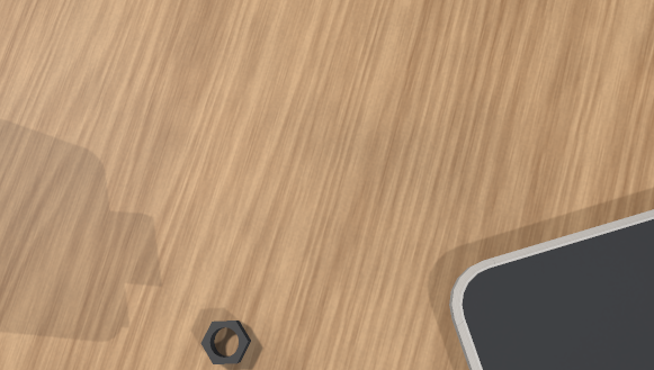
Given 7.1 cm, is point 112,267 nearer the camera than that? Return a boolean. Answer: false
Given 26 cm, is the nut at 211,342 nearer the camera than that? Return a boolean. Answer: true
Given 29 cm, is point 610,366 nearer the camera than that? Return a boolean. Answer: true
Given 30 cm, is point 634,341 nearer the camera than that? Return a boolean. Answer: true
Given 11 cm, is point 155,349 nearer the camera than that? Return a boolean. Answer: false
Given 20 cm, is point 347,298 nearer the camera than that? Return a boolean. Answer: true
